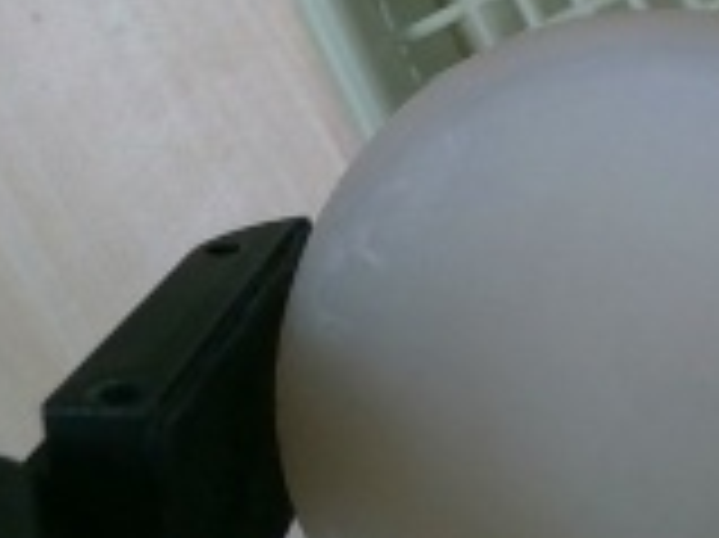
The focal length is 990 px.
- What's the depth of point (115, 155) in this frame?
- 20.6 cm
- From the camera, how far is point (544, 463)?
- 7.7 cm
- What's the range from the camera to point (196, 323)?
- 8.2 cm
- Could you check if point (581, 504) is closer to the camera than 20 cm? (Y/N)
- Y
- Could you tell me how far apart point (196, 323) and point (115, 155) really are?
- 13.2 cm
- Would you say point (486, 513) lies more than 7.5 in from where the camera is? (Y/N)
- N
